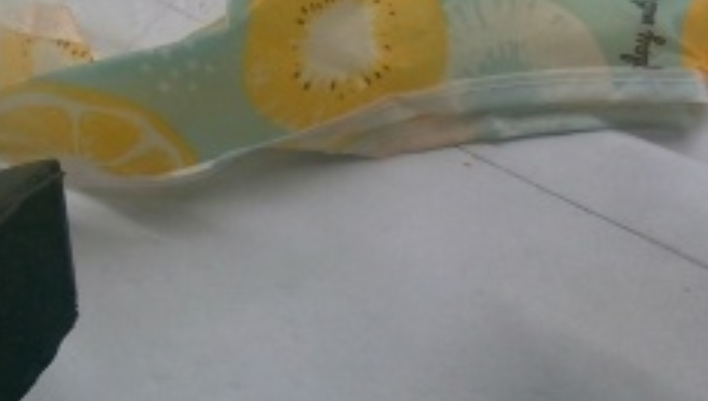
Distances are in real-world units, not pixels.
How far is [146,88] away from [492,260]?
79mm

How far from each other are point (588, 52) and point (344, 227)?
0.220 ft

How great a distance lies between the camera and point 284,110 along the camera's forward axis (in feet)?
0.438

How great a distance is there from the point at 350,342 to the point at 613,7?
0.094m

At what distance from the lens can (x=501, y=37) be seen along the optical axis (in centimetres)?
14.3

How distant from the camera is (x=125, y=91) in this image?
119mm

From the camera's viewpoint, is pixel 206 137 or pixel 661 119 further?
pixel 661 119

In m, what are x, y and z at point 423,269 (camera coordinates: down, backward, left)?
(0.014, -0.142, -0.015)

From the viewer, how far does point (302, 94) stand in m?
0.134

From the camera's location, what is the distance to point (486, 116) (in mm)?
150

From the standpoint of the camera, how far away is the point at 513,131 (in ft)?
0.499

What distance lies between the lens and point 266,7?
12.5 centimetres

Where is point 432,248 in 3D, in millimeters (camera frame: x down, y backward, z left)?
(10, -144, -17)

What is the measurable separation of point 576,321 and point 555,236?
0.060 ft

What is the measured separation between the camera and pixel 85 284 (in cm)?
14.6

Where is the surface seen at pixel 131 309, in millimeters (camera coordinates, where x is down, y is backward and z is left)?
(23, -143, 48)

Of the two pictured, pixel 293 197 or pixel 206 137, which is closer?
pixel 206 137

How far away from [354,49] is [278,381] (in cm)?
6.9

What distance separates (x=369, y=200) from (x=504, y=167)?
0.032m

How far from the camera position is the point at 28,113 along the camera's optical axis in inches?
4.68
